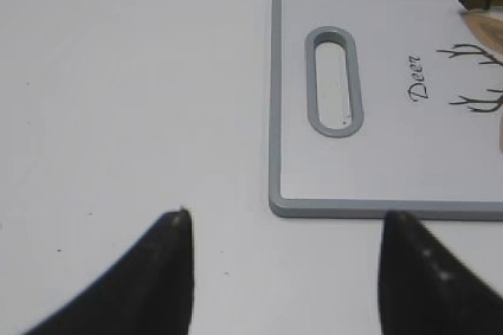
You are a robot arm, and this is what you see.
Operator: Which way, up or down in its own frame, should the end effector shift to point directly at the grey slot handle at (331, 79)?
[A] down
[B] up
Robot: A
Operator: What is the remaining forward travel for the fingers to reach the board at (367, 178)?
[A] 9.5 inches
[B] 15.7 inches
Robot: A
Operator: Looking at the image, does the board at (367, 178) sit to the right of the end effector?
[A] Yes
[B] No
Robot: A
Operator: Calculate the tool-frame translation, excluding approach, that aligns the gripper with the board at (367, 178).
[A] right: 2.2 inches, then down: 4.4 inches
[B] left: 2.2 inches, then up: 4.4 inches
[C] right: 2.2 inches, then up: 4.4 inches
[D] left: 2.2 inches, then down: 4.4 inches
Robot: A
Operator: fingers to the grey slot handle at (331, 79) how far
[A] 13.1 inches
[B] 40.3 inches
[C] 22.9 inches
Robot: A
